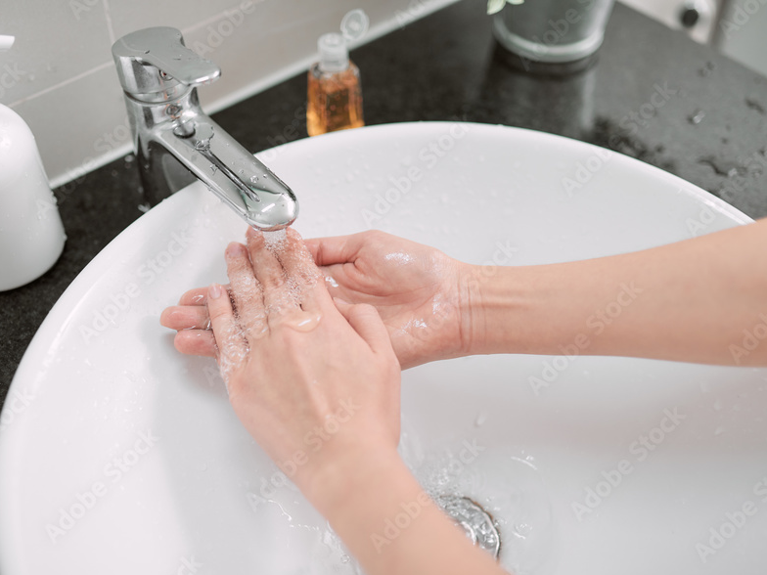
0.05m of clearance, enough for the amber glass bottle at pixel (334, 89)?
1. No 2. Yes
2
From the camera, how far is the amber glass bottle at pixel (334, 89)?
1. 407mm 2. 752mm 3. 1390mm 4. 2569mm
2
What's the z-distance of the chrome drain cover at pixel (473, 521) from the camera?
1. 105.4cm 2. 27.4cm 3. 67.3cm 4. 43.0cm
3
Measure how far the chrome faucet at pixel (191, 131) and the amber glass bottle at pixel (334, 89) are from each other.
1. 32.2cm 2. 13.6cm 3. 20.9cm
2
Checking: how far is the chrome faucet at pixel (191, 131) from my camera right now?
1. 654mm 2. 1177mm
1
